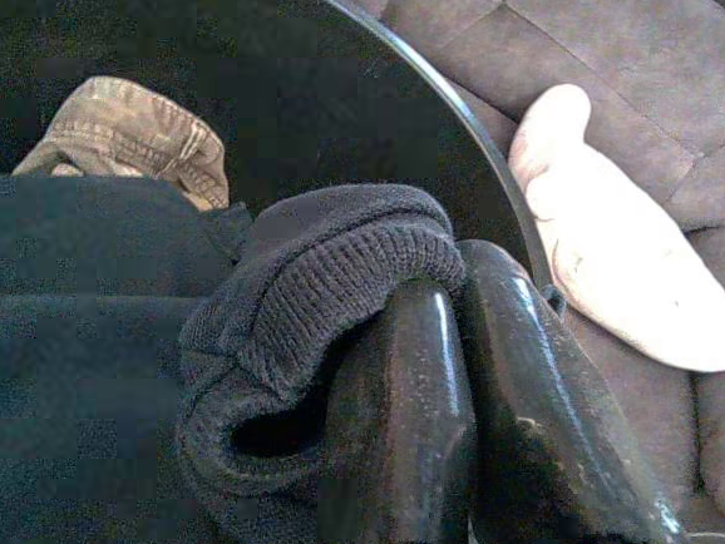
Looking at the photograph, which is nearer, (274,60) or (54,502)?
(54,502)

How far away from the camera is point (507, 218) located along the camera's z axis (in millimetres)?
219

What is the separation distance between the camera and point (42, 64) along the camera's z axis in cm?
23.7

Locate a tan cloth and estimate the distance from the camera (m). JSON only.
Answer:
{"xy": [126, 127], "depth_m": 0.254}

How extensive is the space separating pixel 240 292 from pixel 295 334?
12mm

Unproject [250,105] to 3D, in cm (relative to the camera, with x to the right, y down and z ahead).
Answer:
(-5.9, -8.8, 26.8)

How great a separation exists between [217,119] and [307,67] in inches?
2.51

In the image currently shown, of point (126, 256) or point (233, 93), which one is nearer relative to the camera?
point (126, 256)

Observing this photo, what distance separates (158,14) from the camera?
23.1 centimetres

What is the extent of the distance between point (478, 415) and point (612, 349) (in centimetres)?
67.9

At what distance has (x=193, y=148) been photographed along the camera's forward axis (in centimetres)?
27.0

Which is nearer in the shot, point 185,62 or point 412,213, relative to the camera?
point 412,213

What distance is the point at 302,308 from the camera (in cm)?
6.8

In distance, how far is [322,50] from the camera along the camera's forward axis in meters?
0.233

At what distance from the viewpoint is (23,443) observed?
0.101 metres

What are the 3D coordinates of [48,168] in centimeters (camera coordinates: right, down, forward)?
(-15.2, -5.0, 24.4)

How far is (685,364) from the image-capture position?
648mm

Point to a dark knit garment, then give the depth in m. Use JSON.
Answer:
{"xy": [306, 303], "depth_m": 0.068}

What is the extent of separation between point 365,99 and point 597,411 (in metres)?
0.211
